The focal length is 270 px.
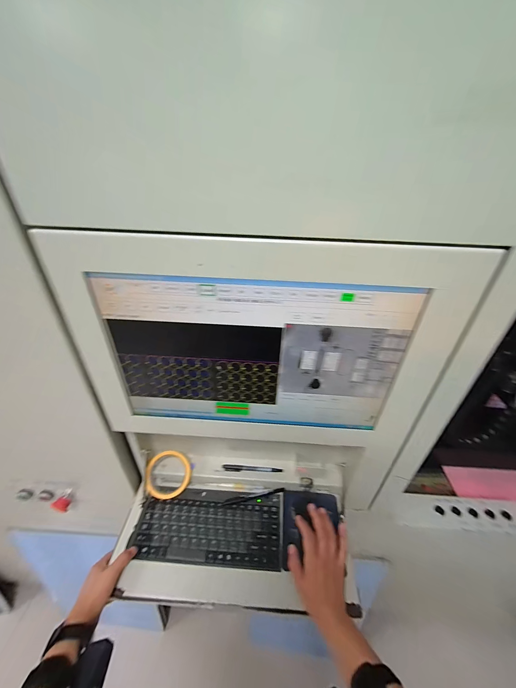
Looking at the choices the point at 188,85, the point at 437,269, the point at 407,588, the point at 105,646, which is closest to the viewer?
the point at 437,269

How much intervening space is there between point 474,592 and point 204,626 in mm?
1081

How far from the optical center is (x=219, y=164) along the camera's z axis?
1.878 ft

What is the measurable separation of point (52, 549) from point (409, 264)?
1651mm

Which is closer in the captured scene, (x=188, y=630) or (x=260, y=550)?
(x=260, y=550)

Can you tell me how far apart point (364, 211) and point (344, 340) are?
435 millimetres

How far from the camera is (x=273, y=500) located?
60.0cm

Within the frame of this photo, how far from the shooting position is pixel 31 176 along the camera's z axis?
0.973ft

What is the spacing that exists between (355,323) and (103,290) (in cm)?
31.9

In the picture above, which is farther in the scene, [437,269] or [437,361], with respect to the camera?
[437,361]

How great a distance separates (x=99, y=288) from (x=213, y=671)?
137.3 cm

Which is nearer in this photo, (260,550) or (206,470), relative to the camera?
(260,550)

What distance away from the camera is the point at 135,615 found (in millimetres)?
992

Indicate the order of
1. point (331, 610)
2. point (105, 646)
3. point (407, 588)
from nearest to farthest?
1. point (105, 646)
2. point (331, 610)
3. point (407, 588)

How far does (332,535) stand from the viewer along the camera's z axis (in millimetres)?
489

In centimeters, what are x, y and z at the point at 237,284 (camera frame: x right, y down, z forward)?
(-2.5, -7.2, 32.6)

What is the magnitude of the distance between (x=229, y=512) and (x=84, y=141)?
692mm

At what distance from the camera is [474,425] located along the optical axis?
73.5 centimetres

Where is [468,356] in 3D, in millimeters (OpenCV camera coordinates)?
(281, 17, 360)

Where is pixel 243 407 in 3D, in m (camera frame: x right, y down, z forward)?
(-0.023, 0.103, 0.437)

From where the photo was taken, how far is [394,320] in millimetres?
340

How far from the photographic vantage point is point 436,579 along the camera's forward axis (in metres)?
1.19

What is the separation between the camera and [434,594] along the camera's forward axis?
1.18 m
